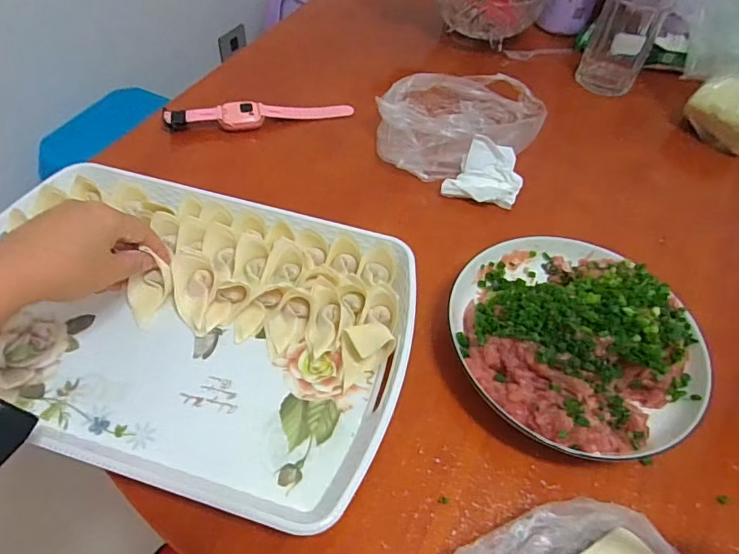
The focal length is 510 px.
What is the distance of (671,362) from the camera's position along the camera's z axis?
15.62 inches

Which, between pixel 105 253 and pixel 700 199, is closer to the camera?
pixel 105 253

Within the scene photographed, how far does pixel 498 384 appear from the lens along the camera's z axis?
368mm

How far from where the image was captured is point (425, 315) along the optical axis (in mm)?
443

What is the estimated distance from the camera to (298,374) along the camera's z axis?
15.54 inches

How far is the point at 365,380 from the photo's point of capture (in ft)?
1.294

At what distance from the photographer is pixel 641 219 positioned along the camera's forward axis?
0.559 meters

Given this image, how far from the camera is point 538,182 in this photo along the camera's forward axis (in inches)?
22.29

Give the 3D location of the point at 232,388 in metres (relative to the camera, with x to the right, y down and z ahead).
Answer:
(-0.104, 0.085, 0.382)

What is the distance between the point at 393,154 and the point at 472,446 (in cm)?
31.8

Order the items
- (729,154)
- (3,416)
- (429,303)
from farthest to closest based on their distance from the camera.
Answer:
(729,154)
(429,303)
(3,416)

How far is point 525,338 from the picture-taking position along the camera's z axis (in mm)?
368

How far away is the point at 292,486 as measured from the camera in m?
0.343

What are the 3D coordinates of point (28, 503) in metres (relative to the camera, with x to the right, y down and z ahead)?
(-0.682, 0.453, 0.989)

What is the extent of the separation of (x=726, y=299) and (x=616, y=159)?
8.36 inches

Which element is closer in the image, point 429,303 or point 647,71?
point 429,303

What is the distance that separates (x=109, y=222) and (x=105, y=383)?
12.6 centimetres

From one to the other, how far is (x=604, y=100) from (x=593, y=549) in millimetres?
599

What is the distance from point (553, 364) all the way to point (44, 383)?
37.5 cm

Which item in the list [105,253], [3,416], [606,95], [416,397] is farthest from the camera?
[606,95]

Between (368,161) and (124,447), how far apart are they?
0.372 metres

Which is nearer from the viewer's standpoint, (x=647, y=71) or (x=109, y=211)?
(x=109, y=211)

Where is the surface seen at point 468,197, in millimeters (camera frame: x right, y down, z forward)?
(103, -83, 535)
